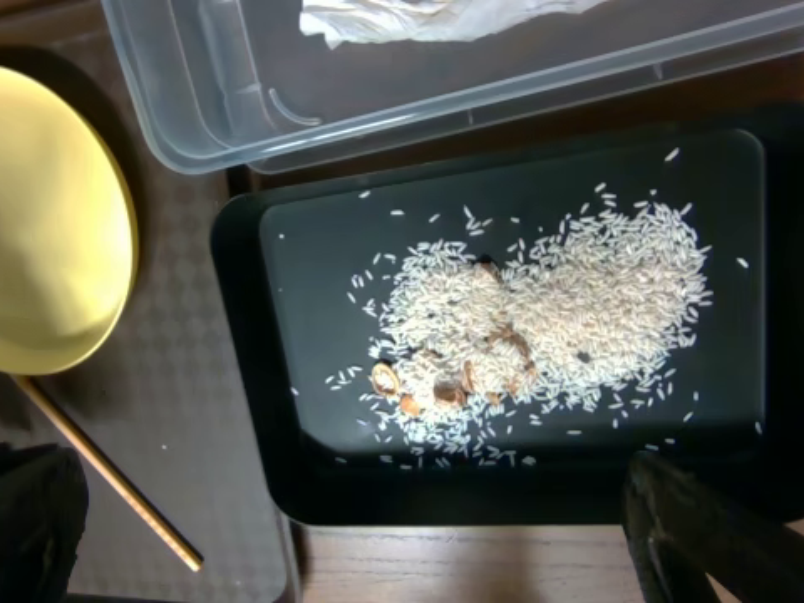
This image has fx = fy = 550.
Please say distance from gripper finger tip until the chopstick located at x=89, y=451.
Looks like 338 mm.
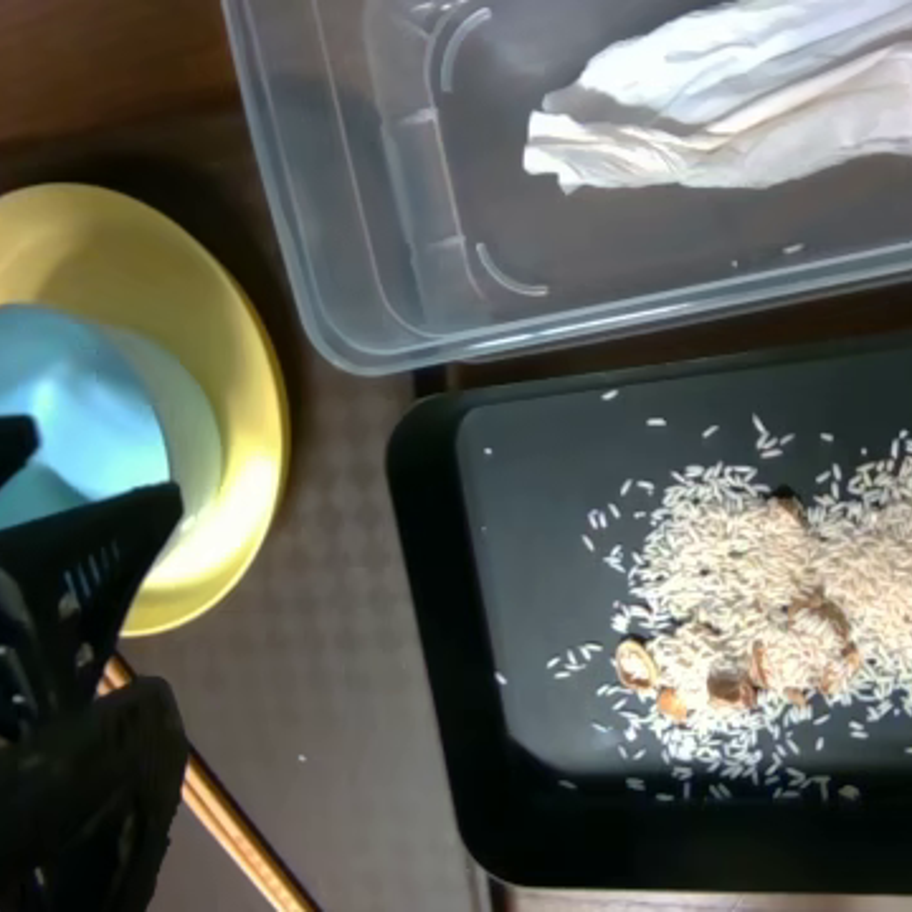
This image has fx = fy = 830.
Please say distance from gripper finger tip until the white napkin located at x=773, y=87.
Looks like 223 mm.
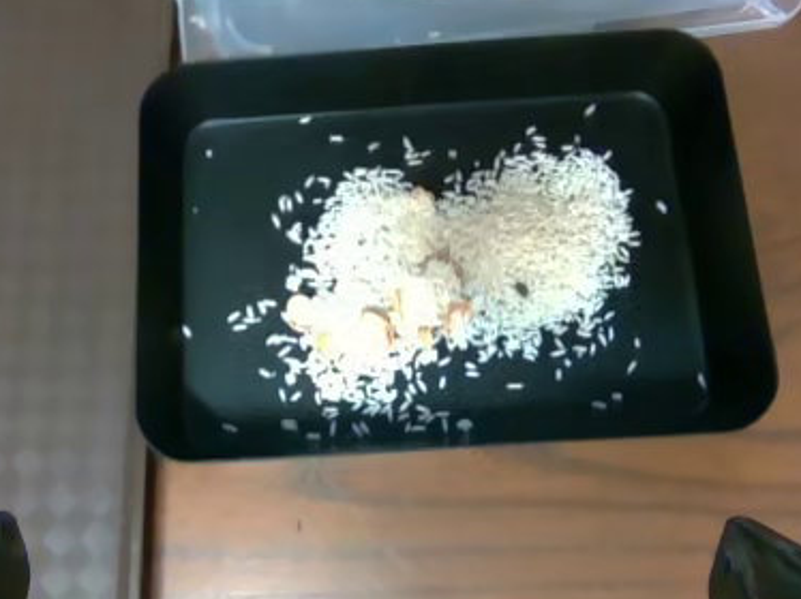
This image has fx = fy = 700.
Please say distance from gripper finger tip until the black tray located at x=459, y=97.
Looks like 305 mm.
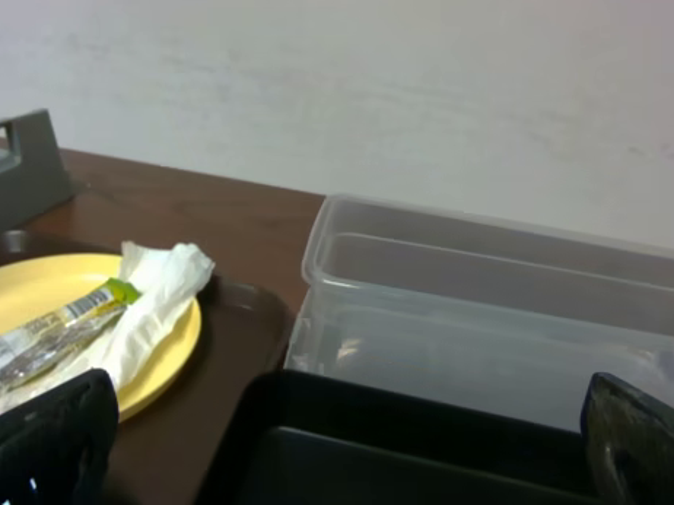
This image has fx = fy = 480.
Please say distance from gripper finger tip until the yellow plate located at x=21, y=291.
Looks like 365 mm.
